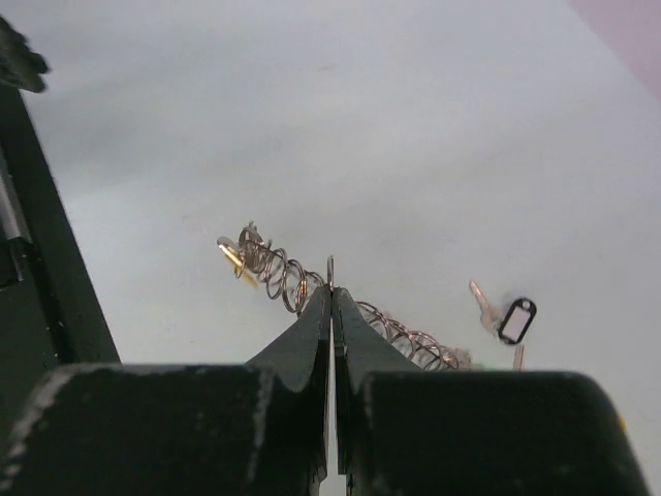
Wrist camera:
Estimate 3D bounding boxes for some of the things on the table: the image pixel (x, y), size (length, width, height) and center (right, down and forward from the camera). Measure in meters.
1. black key tag: [521, 314], [0.039, 0.022, 0.029], [0.172, 0.070, 0.373] m

